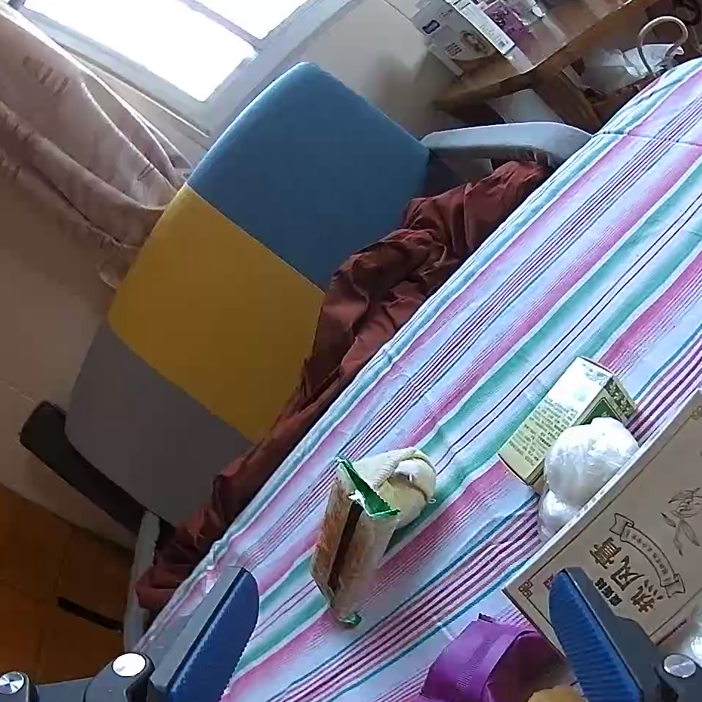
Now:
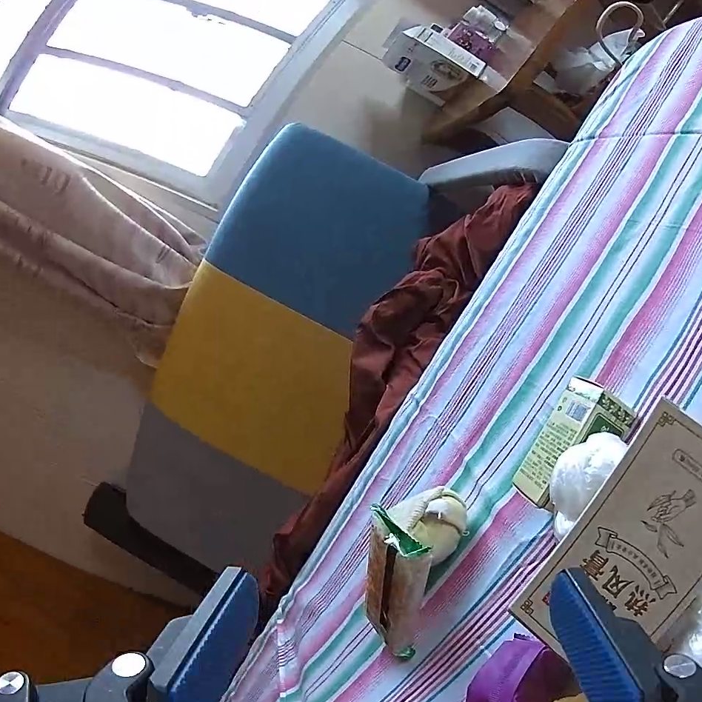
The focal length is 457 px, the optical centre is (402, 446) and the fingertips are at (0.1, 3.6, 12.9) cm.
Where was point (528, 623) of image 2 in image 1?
[525, 608]
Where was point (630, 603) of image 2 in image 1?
[637, 597]
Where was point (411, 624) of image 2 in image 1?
[363, 589]
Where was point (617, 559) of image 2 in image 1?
[631, 550]
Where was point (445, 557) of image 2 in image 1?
[407, 523]
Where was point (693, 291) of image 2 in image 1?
out of view
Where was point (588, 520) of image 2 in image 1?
[605, 504]
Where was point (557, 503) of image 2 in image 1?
[552, 482]
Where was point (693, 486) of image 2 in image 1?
out of view
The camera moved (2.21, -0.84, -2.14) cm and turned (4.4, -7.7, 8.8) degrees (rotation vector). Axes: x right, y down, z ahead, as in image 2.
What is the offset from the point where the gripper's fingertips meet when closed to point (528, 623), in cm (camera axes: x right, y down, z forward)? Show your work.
Match in image 1: (525, 608)
Lens distortion: significant, but it mostly cancels in the depth
Corrected for the turn = (525, 608) rotated by (-4.4, 7.7, -8.8) degrees = (627, 631)
Shift in x = 627 − 528 = 99 px
Pixels from centre = 627 − 402 = 225 px
Depth = (focal length × move right − pixels from centre × move ahead) ÷ shift = (457 × 2.21 − 225 × (-2.14)) ÷ 99 = (1009.97 − (-481.5)) ÷ 99 = 1491.47 ÷ 99 = 15.1 cm
Right of the camera ≈ 4.5 cm
Down from the camera ≈ 6.3 cm
Offset = (right, down, depth) − fingertips = (4.5, 6.3, 15.1) − (0.1, 3.6, 12.9) = (4.4, 2.7, 2.2) cm
Between the fingers? no
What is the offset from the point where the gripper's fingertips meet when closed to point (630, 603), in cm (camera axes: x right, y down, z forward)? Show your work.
Match in image 1: (637, 597)
Lens distortion: significant, but it mostly cancels in the depth
Corrected for the turn = (637, 597) rotated by (-4.4, 7.7, -8.8) degrees = (755, 605)
Shift in x = 755 − 630 = 125 px
Pixels from centre = 755 − 402 = 353 px
Depth = (focal length × move right − pixels from centre × move ahead) ÷ shift = (457 × 2.21 − 353 × (-2.14)) ÷ 125 = (1009.97 − (-755.42)) ÷ 125 = 1765.39 ÷ 125 = 14.1 cm
Right of the camera ≈ 8.1 cm
Down from the camera ≈ 5.6 cm
Offset = (right, down, depth) − fingertips = (8.1, 5.6, 14.1) − (0.1, 3.6, 12.9) = (8.0, 2.0, 1.2) cm
Between the fingers? no
